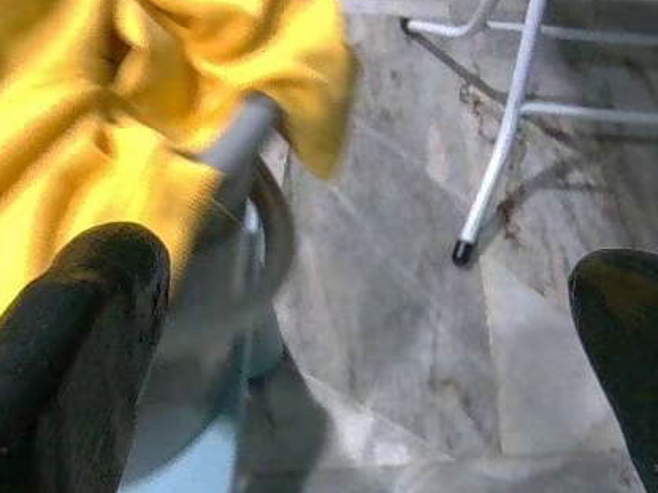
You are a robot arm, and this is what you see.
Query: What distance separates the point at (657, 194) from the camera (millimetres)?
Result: 1039 millimetres.
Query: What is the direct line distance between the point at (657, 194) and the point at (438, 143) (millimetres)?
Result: 366 millimetres.
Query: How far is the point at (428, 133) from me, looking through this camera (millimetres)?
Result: 1086 millimetres.
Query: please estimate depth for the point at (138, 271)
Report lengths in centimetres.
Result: 8.7 centimetres.
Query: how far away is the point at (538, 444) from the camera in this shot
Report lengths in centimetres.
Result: 78.6 centimetres.
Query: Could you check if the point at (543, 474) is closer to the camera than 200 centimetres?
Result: Yes.
